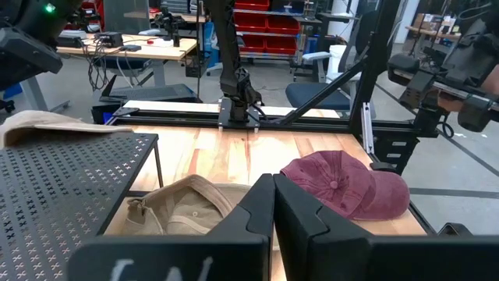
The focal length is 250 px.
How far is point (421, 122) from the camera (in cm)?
80.5
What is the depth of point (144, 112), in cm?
81.9
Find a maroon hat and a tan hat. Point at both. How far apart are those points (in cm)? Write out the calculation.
Maroon hat: at (364, 194), depth ≈ 47.3 cm
Tan hat: at (185, 207), depth ≈ 45.9 cm
Gap in the image plane ≈ 33.3 cm
Depth gap = 47.3 − 45.9 = 1.4 cm
Distance = √(gap in the image plane² + depth gap²) = √(33.3² + 1.4²) = 33.3 cm
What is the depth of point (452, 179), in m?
2.20
